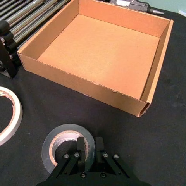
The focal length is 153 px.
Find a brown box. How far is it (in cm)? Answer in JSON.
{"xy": [87, 83], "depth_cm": 20.4}
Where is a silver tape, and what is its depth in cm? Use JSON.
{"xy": [61, 136], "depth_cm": 18.5}
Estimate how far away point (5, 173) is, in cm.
17.1
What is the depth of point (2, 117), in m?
0.210
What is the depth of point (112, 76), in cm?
25.1
